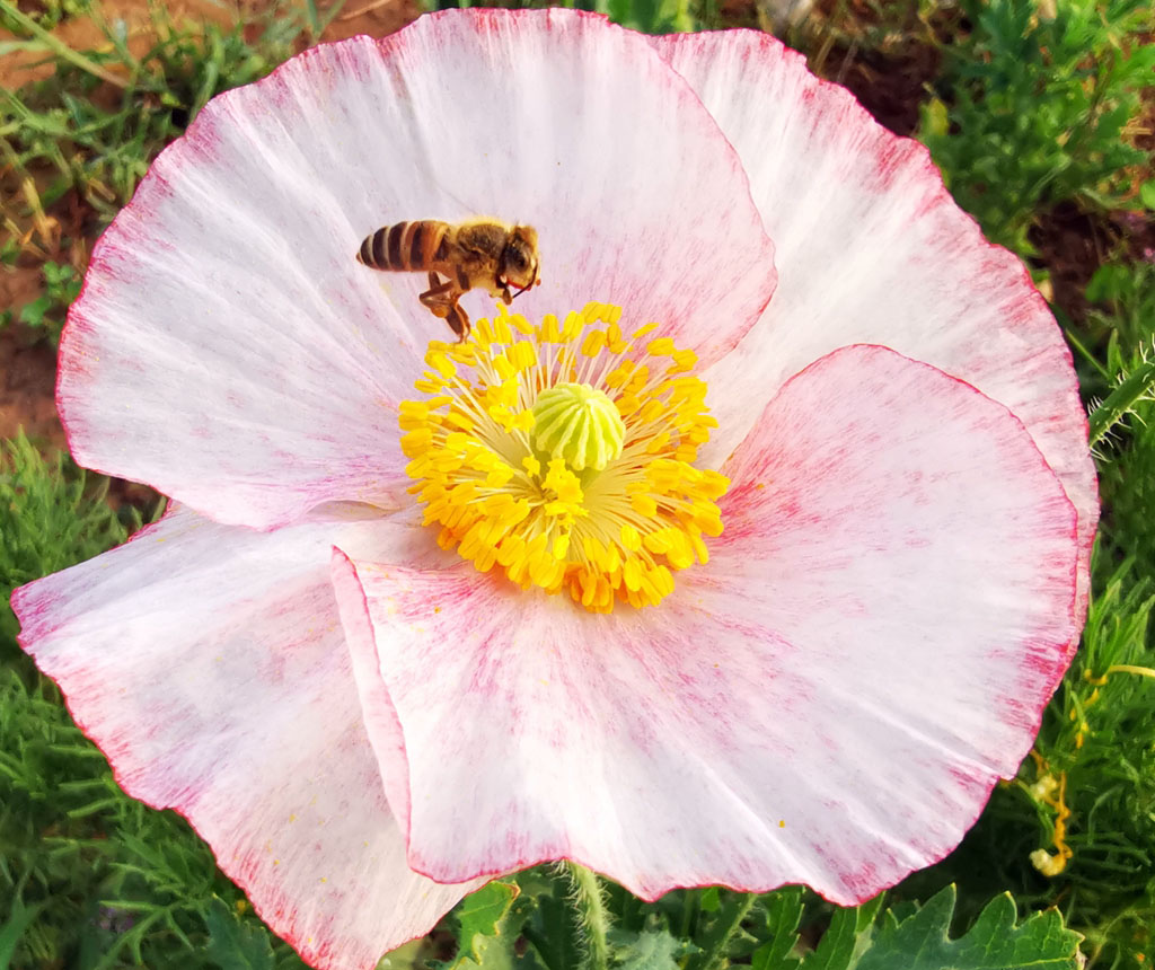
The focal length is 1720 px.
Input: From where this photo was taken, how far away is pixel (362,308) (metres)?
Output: 0.126
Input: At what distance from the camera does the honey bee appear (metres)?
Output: 0.120
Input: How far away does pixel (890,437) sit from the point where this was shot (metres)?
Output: 0.115
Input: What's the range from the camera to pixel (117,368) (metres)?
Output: 0.118
